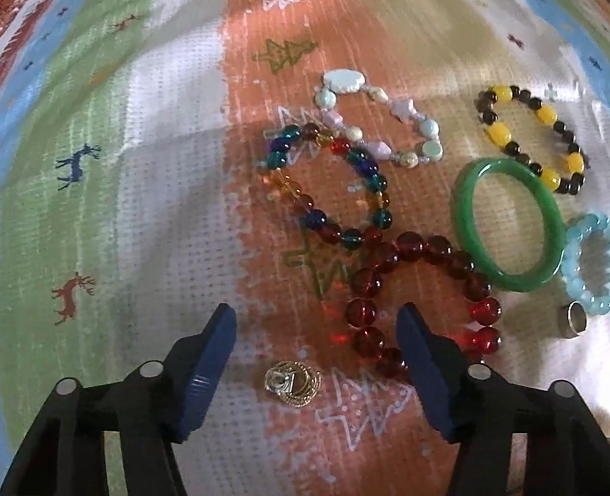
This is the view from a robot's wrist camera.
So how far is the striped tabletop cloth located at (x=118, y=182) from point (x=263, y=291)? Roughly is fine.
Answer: Going straight from the striped tabletop cloth located at (x=118, y=182) to point (x=263, y=291) covers 10 centimetres.
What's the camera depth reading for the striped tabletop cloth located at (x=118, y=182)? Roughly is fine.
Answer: The distance from the camera to the striped tabletop cloth located at (x=118, y=182) is 15 centimetres.
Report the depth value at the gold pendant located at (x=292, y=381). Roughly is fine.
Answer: The gold pendant located at (x=292, y=381) has a depth from the camera of 12 centimetres.
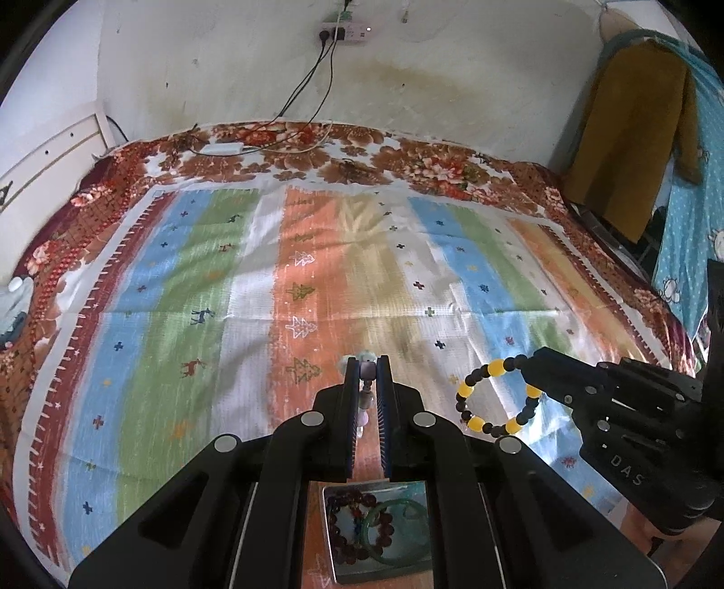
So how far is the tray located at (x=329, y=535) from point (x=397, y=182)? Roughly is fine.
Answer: Going straight from the tray located at (x=329, y=535) to point (x=397, y=182) covers 80 centimetres.
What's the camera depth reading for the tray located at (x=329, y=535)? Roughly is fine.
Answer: The distance from the camera to the tray located at (x=329, y=535) is 19 centimetres.
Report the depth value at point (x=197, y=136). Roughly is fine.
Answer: Point (x=197, y=136) has a depth from the camera of 71 centimetres.
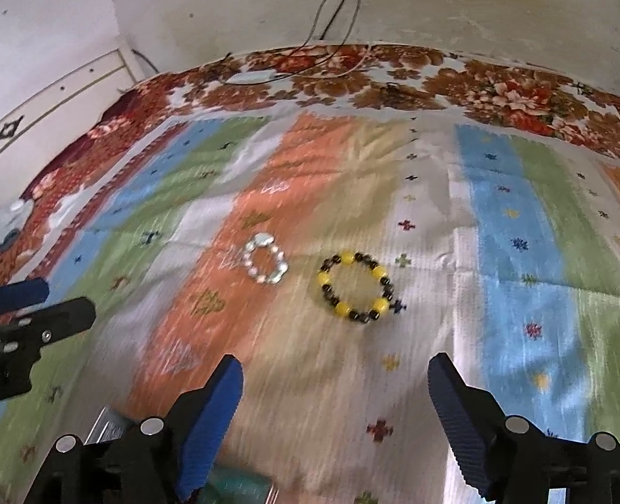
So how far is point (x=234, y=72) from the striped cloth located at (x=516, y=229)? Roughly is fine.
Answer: Going straight from point (x=234, y=72) to the striped cloth located at (x=516, y=229) covers 92 centimetres.
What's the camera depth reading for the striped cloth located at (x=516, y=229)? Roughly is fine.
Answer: The distance from the camera to the striped cloth located at (x=516, y=229) is 35 centimetres.
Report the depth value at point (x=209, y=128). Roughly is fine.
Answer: Point (x=209, y=128) has a depth from the camera of 67 centimetres.
